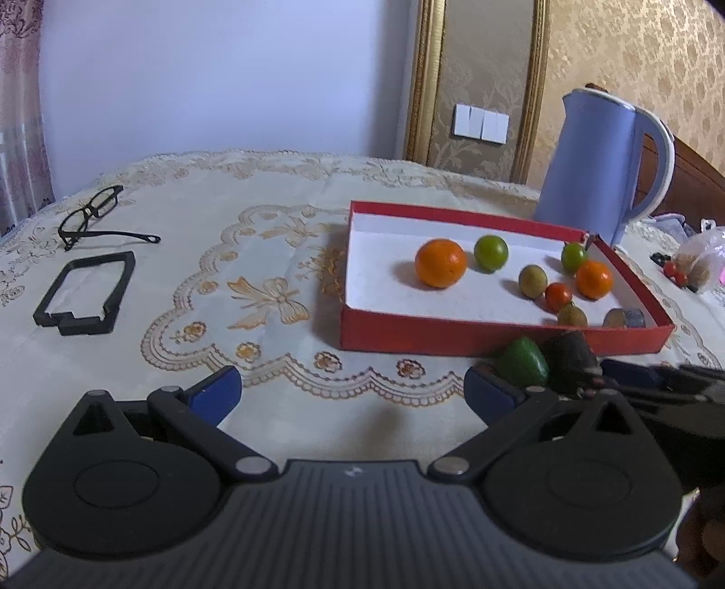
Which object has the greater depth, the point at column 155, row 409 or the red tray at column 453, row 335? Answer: red tray at column 453, row 335
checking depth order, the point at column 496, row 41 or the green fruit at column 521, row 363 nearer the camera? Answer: green fruit at column 521, row 363
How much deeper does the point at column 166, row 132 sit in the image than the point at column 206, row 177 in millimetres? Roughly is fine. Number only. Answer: 315
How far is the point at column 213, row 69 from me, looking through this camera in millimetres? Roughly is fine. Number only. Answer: 745
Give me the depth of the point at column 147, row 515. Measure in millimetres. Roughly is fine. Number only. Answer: 40
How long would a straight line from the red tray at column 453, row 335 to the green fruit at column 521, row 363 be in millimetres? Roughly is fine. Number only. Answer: 48
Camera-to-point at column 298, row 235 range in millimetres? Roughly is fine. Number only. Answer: 346
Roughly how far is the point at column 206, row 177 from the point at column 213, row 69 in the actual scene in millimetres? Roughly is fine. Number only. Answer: 516
